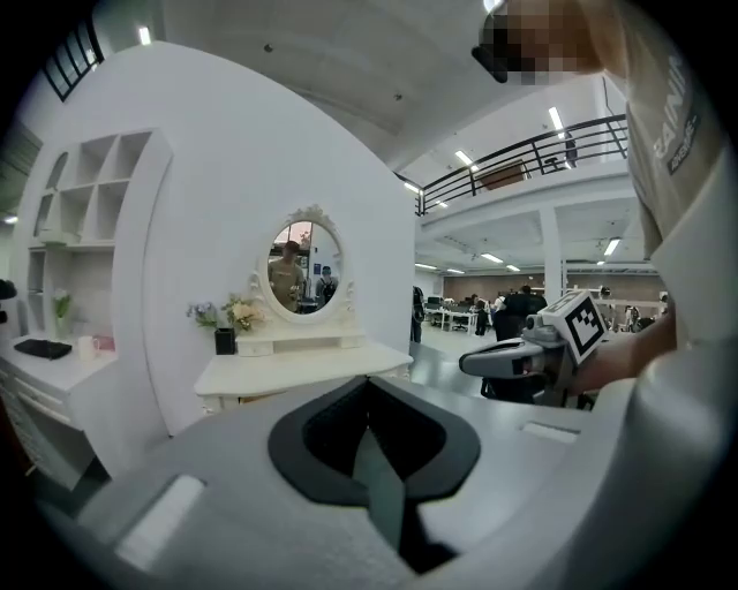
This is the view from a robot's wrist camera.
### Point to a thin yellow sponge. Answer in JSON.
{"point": null}

